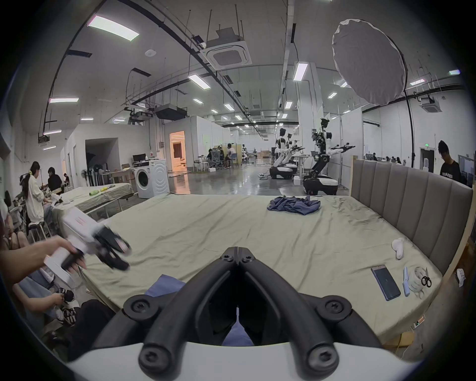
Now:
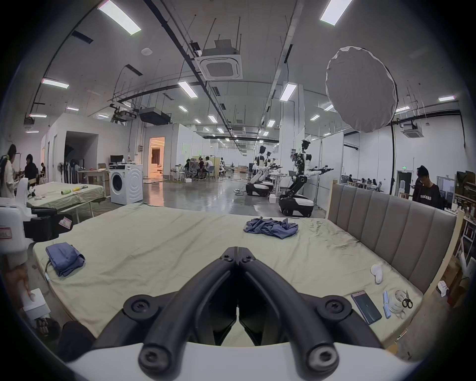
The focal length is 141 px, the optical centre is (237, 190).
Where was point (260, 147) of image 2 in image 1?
[280, 130]
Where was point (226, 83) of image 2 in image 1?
[237, 70]
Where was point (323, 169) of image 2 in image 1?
[345, 147]
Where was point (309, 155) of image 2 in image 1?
[329, 134]
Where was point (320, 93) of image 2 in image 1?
[333, 69]
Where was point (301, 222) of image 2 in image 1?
[324, 199]
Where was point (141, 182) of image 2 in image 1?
[166, 175]
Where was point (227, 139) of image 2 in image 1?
[246, 125]
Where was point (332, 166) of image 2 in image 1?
[353, 143]
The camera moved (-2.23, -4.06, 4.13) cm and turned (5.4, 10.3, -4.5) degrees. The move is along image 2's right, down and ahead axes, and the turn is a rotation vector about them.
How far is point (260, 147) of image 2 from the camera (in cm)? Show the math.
In image 1: (280, 130)
Lens distortion: too large to triangulate
Estimated depth ≈ 428.8 cm
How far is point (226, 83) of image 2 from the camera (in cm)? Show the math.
In image 1: (237, 70)
Lens distortion: too large to triangulate
Estimated depth ≈ 579.2 cm
